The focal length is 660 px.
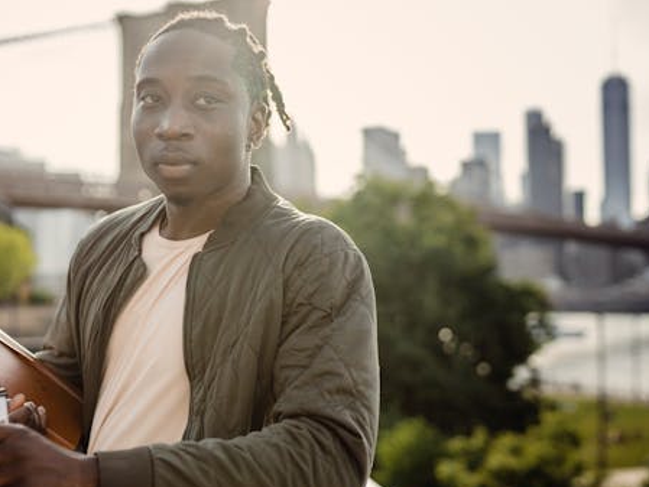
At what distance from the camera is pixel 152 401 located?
1395 mm

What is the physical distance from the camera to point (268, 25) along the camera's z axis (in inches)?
93.7

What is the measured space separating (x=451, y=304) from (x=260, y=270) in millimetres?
18009

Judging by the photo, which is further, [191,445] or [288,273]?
[288,273]

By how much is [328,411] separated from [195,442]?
0.23 m

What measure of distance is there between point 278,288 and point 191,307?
0.72 feet

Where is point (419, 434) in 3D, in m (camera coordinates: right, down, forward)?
(1.73, 3.50, 12.36)

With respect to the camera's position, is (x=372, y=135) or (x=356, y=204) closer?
(x=372, y=135)

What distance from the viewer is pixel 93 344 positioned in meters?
1.53

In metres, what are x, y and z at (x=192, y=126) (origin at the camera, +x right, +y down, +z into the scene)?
(-0.29, -0.25, 1.41)

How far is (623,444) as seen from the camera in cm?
3198

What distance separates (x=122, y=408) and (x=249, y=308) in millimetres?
395

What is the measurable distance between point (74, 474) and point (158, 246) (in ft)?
2.39

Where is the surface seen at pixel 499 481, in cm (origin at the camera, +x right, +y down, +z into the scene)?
(235, 323, 923)

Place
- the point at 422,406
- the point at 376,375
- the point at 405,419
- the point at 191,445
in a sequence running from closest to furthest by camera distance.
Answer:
the point at 191,445 < the point at 376,375 < the point at 405,419 < the point at 422,406

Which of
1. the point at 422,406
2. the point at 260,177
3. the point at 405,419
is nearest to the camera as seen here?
the point at 260,177

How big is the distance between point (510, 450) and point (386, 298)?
862 centimetres

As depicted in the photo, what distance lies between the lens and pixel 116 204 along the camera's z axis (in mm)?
37973

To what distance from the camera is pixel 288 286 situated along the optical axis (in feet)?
4.29

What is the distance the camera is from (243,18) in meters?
2.33

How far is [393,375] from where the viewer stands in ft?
56.3

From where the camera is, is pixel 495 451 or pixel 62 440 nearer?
pixel 62 440

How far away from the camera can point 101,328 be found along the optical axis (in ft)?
5.05
